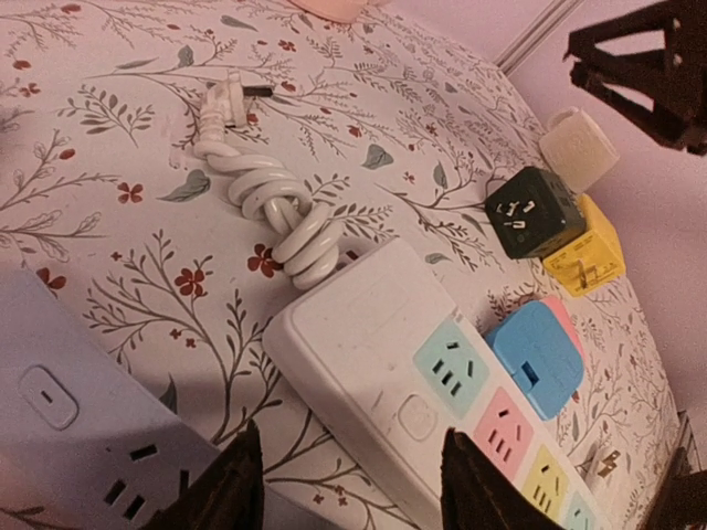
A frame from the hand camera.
Question: How much distance separates the camera from the blue adapter near <536, 353>?
(A) 65 mm
(B) 114 mm
(C) 200 mm
Answer: (C)

Question: In this image, which is closer: the point at <467, 495> or the point at <422, 352>?
(A) the point at <422, 352>
(B) the point at <467, 495>
Answer: (B)

Question: What's the depth of the point at <578, 411> in this frame?
(A) 234 mm
(B) 151 mm
Answer: (A)

